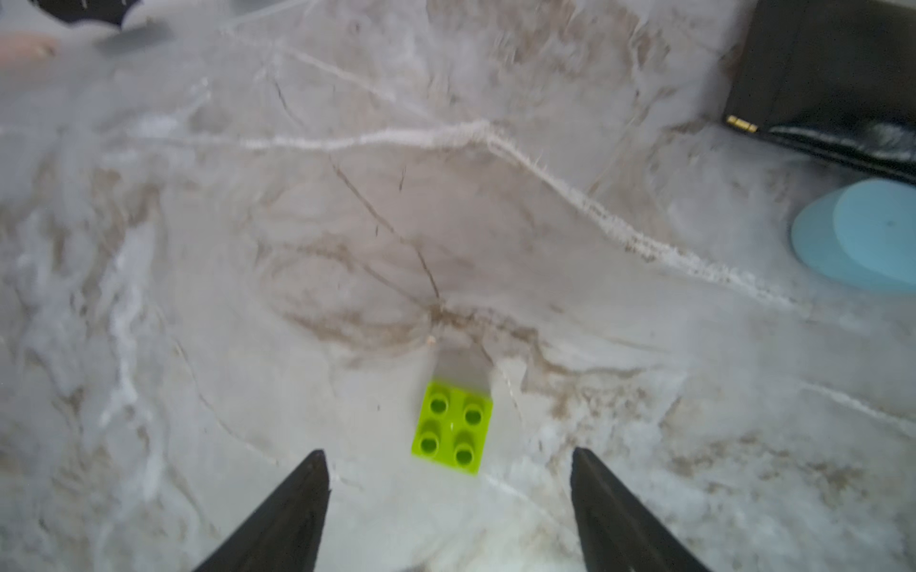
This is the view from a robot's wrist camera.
Would pushing the flat black pouch at column 833, row 74 to the right, as seen from the camera, move it toward the lime brick at column 452, row 427?
A: no
B: yes
A

If you pan a magnifier downward starting at the photo's top edge, which of the lime brick at column 452, row 427 or the flat black pouch at column 833, row 74 does it pass over first?
A: the flat black pouch
B: the lime brick
A

If a detector's box for the lime brick at column 452, row 427 landed squarely on the flat black pouch at column 833, row 74, is the box displaced to the left or right of where it belongs?
A: left
B: right
B

